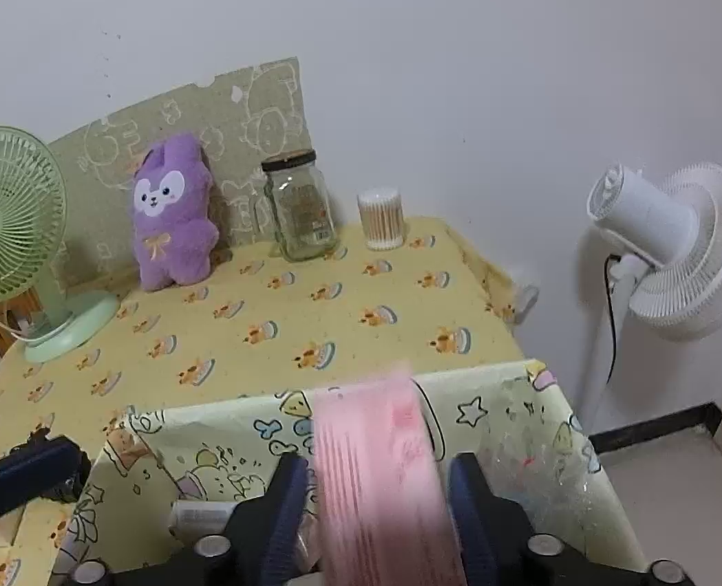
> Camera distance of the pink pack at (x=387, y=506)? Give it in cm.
10.3 centimeters
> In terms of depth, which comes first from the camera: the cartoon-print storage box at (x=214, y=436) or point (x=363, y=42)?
The cartoon-print storage box at (x=214, y=436)
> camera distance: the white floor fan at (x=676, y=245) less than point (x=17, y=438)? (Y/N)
N
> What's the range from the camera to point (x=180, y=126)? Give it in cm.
57.4 centimeters
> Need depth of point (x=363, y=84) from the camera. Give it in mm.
565 millimeters
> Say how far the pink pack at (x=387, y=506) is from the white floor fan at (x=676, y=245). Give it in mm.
582 millimeters
